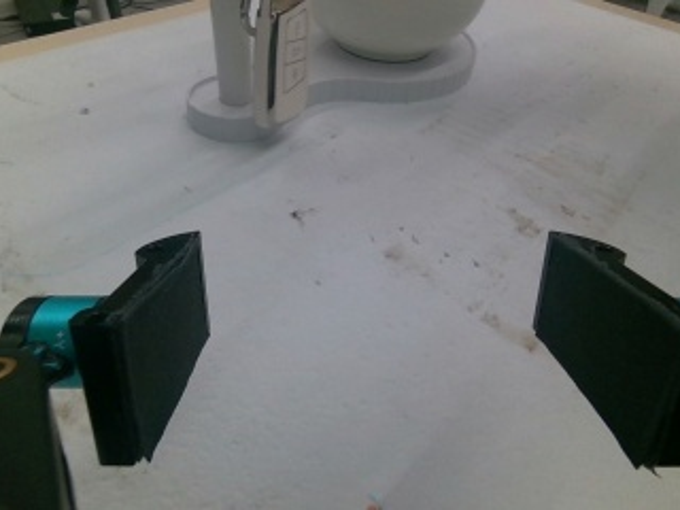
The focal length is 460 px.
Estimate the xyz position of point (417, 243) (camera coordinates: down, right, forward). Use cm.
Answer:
(-0.6, 3.7, 22.2)

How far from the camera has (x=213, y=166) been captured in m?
0.248

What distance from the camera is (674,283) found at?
220 mm

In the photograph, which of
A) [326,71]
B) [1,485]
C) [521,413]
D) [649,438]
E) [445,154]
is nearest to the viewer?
[1,485]

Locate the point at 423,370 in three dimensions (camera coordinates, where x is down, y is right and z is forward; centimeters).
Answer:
(4.4, 3.1, 17.4)

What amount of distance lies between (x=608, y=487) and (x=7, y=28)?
2326mm

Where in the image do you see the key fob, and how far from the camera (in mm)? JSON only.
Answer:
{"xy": [281, 64], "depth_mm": 231}

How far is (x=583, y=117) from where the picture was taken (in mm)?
330

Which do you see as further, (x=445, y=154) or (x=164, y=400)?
(x=445, y=154)

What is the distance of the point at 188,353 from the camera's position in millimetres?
91

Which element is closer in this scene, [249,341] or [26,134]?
[249,341]

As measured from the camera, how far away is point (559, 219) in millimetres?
245

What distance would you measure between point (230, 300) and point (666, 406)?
150 millimetres

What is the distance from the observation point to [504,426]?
0.162 metres

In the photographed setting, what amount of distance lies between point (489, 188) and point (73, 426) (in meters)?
0.223

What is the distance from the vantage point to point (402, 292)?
20.0cm

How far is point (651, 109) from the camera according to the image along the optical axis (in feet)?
1.152

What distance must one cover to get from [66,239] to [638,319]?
213mm
